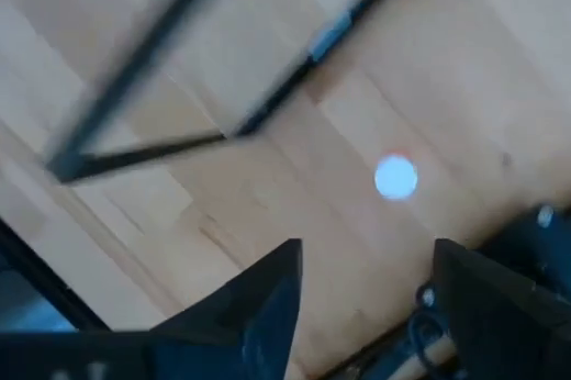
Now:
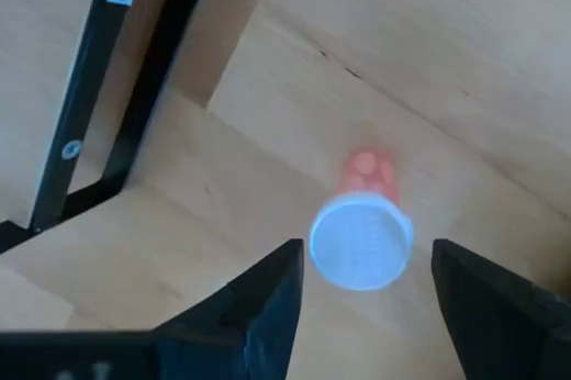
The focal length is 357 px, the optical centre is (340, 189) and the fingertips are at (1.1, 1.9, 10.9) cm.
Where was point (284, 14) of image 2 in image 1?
[374, 75]
